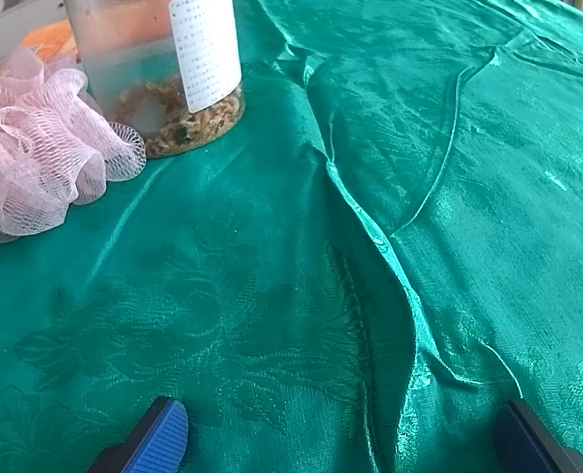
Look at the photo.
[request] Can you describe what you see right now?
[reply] A wrinkled, shiny green cloth covers a surface, with a pink mesh puff and a clear, labelled container holding brownish bits at the upper left, and two blue-and-black gripper tips at the bottom edge.
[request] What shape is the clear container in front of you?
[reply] Round, like a cylinder
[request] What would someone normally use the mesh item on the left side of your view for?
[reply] It is normally used for lathering soap and scrubbing the body while bathing.
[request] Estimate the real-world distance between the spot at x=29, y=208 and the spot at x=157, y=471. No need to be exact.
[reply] Just about 13cm.
